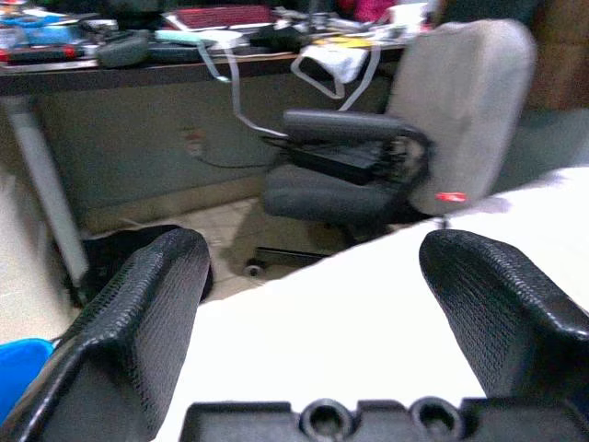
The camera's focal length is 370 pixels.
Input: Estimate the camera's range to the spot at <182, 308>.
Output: 80 mm
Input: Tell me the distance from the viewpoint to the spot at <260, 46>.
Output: 825 mm
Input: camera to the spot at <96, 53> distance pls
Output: 636 mm
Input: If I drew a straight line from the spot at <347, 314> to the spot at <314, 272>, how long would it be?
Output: 83 mm
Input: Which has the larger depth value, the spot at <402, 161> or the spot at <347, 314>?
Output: the spot at <402, 161>
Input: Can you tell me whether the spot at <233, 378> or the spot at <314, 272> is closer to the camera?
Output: the spot at <233, 378>
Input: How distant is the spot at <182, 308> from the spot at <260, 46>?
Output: 845 mm
